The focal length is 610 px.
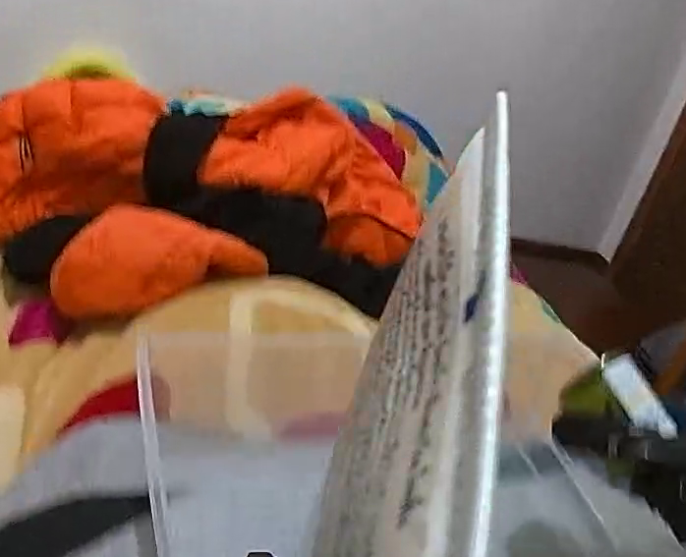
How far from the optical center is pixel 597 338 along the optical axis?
2070mm

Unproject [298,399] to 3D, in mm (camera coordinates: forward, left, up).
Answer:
(318, 24, -64)

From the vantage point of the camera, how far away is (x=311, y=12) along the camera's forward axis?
1.70 m

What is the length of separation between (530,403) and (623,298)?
2361 millimetres

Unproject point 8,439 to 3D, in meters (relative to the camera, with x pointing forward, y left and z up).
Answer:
(0.443, 0.286, -0.121)

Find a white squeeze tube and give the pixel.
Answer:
[429, 451]

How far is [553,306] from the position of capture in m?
2.19

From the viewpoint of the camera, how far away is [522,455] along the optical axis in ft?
1.23

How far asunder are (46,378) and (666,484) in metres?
0.51

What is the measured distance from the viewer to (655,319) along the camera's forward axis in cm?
228.7

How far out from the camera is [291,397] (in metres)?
0.32

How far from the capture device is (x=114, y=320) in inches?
21.60

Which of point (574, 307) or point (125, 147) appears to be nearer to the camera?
point (125, 147)

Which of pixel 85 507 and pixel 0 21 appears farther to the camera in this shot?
pixel 0 21

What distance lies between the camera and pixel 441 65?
1.94m

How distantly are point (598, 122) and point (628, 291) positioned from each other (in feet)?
2.46

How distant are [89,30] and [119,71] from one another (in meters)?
0.16

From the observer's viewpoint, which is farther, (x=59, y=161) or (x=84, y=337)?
(x=59, y=161)
